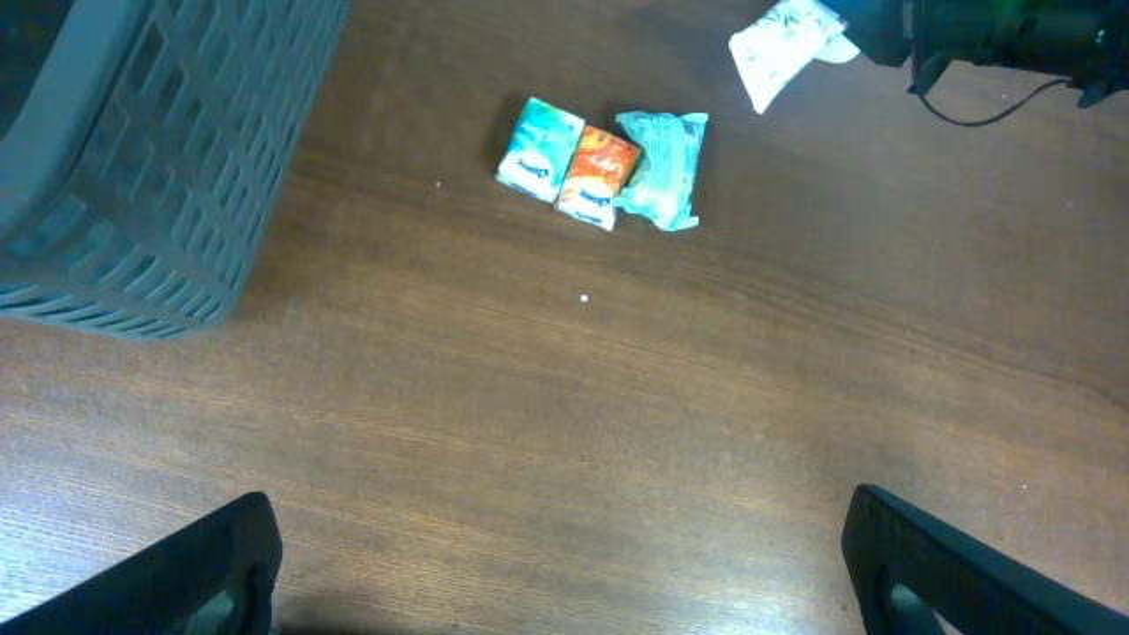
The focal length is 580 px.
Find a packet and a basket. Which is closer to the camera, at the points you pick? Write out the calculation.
Packet: at (605, 157), depth ≈ 46.9 cm
Basket: at (147, 143), depth ≈ 24.3 cm
Compare the depths: 24.3 < 46.9
Closer to the camera: basket
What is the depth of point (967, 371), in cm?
53.4
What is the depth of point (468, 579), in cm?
40.8
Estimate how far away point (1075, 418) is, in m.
0.55
